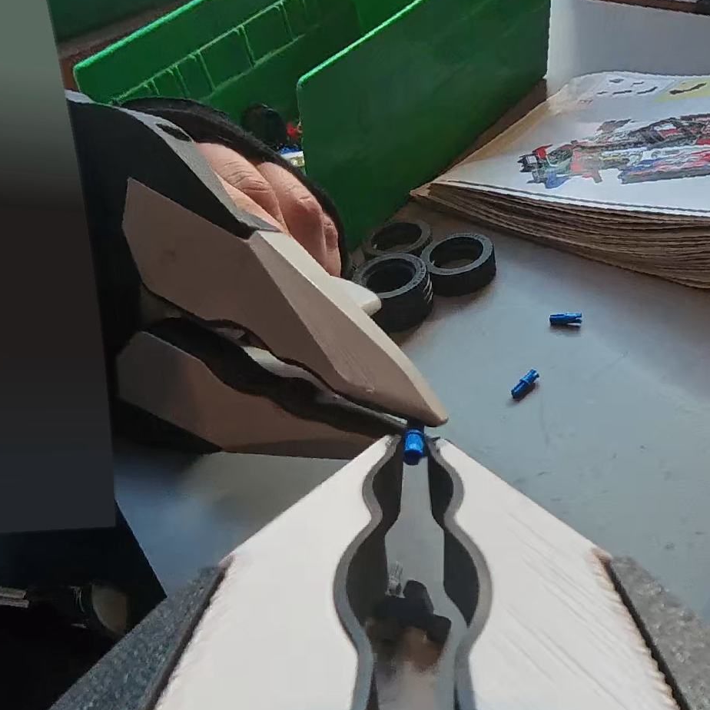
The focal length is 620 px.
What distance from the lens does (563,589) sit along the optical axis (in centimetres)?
8.3

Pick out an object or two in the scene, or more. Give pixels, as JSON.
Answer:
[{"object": "small blue pin", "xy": [410, 442]}]

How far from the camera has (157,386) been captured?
190 millimetres

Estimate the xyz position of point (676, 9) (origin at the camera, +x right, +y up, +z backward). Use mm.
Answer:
(282, 285, -594)

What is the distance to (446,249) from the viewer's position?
0.384m

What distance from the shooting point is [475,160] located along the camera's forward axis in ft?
1.476

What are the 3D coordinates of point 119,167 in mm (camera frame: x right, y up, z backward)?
(-59, 44, -183)

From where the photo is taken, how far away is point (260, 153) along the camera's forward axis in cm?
24.4

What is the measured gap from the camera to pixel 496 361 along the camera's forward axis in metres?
0.312

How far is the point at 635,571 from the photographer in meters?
0.086

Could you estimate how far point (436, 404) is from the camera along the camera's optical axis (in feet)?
0.507
